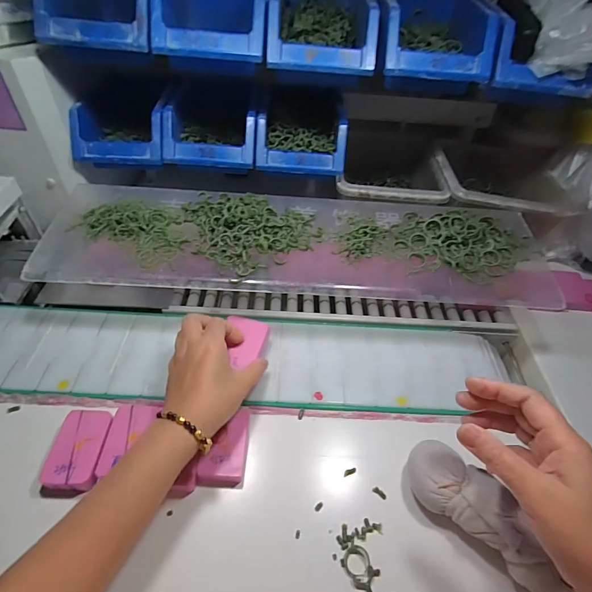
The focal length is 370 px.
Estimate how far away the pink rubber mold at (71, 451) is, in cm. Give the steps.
Edges: (86, 410), (63, 493)
Actual size ≈ 8.5 cm
Apparent size = √((86 − 63)² + (493 − 410)²) = 86 px
Depth = focal length × actual size / apparent size = 370 × 8.5 / 86 = 36.6 cm
